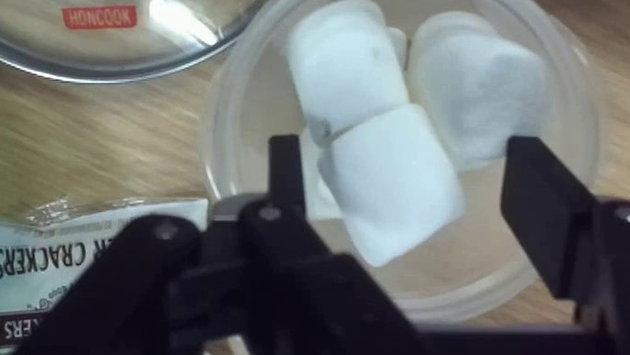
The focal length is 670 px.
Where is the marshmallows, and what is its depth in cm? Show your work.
Position in the image: (394, 180)
Endpoints: (360, 123), (422, 241)
Size in pixels = √((422 - 360)² + (241 - 123)²) = 133 px
Physical size ≈ 3.0 cm
Distance from the camera = focal length × physical size / size in pixels = 670 × 3.0 / 133 = 15.1 cm
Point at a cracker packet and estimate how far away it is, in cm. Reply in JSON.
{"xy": [21, 276], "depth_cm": 23.7}
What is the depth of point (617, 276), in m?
0.099
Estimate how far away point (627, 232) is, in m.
0.118
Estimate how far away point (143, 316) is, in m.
0.097
